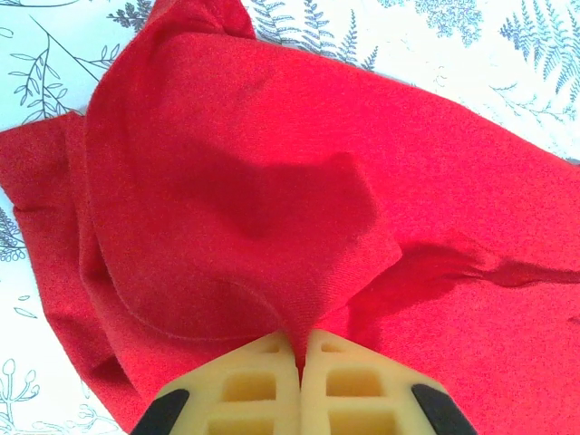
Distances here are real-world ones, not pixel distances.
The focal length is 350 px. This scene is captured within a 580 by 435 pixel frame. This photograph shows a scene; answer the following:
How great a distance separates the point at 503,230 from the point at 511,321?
0.061 m

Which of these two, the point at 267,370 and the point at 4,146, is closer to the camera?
the point at 267,370

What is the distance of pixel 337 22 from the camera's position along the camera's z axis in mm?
224

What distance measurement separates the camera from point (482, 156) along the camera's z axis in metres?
0.237

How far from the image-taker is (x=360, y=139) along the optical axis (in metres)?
0.208

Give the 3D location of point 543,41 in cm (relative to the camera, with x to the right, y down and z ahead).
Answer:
(22.3, -15.8, 31.1)

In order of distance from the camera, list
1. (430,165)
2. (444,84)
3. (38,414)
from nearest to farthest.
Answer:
(38,414) → (430,165) → (444,84)

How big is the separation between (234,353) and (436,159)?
194mm

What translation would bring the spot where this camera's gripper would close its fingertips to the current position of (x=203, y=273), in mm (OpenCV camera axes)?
(-39, -11, 53)

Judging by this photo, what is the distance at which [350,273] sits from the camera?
174 millimetres

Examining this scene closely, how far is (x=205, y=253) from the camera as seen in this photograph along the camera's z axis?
5.93 inches

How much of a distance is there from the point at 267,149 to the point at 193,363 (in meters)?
0.108

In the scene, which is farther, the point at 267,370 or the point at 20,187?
the point at 20,187

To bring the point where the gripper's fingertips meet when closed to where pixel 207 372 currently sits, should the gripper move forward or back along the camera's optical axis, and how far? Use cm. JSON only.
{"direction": "back", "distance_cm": 2.3}

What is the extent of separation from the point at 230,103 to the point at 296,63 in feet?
0.146

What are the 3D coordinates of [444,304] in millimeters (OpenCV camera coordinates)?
(90, 52, 209)

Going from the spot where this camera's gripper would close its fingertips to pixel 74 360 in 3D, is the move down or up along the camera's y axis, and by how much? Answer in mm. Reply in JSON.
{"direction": "down", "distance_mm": 26}

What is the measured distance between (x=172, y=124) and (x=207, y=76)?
0.030m

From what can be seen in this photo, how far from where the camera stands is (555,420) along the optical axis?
0.252 meters

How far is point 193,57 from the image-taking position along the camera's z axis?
17.3 cm

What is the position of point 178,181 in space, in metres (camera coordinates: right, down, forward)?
(-0.054, -0.017, 0.168)

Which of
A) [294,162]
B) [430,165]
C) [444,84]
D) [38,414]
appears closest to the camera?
[38,414]

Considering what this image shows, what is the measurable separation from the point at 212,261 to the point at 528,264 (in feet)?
0.741

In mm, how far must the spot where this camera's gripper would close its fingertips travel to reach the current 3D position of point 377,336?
115

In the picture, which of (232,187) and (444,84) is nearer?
(232,187)

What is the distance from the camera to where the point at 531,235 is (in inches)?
9.84

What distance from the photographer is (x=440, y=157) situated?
0.745ft
